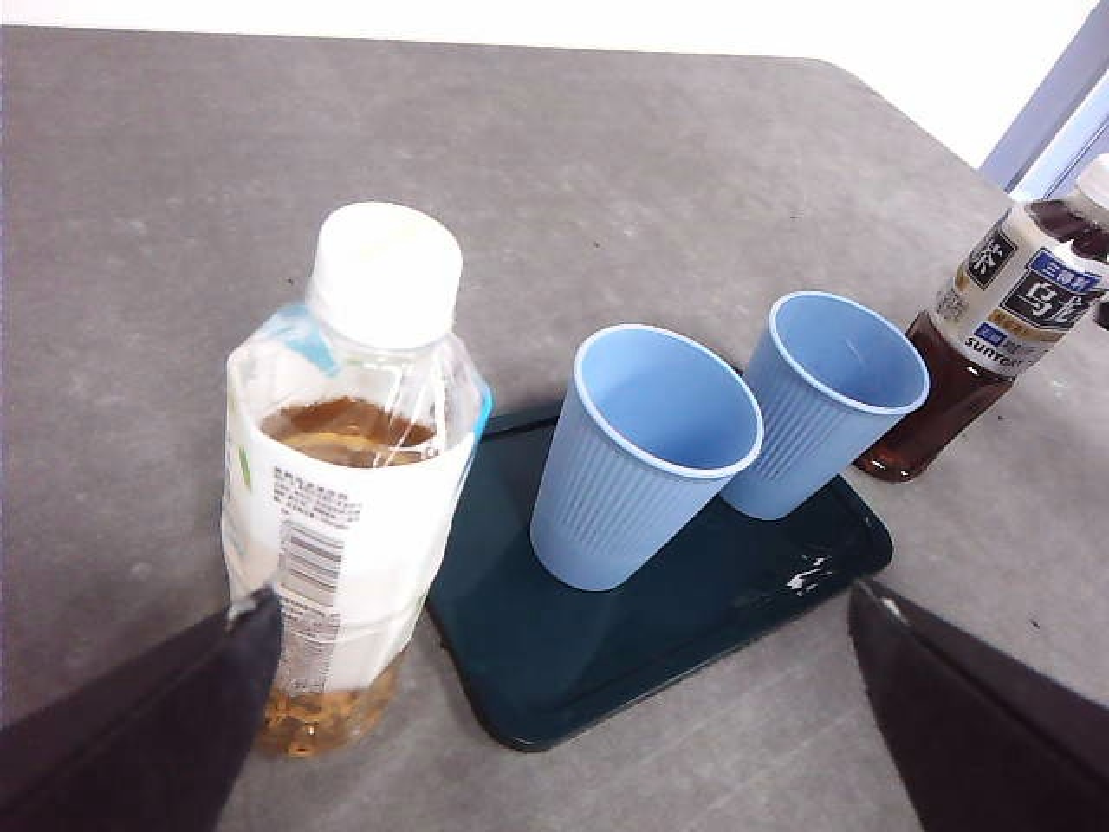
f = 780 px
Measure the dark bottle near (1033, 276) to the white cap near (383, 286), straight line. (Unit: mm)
Approx. 334 mm.
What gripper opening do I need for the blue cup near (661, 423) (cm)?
Approx. 7.2 cm.
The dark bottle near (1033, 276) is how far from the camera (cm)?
Approx. 37.1 cm.
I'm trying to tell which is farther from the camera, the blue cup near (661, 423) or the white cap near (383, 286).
The blue cup.
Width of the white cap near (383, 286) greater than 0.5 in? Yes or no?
Yes.
